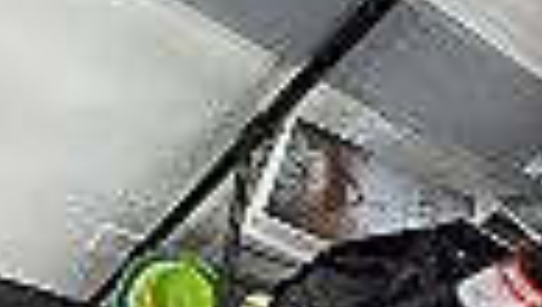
Depth estimate for the green lidded tub located at (170,298), please. Use millimeters. No need to be exact. Answer in JSON.
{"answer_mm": 811}

Does the surface at (8,75) or the surface at (75,298) sit farther from the camera? Answer in JSON.
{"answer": "surface at (75,298)"}

Please report the distance between the lens and the surface at (58,19). Use millimeters. No need to be exact. Answer in JSON.
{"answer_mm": 610}

What is the depth value of the surface at (354,64)? Use millimeters. No need to be exact. Answer in JSON.
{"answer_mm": 586}

Compute the depth of the surface at (326,147) in camera coordinates. Use millimeters. No need to be exact. Answer in JSON.
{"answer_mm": 601}

How far does the camera sit from the surface at (114,259)? Use millimeters. No need to be exact. Answer in JSON.
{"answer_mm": 1064}

Tell me how far into the scene the surface at (181,58) sits, measured from the camera. Use millimeters. No need to be exact. Answer in JSON.
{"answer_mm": 637}

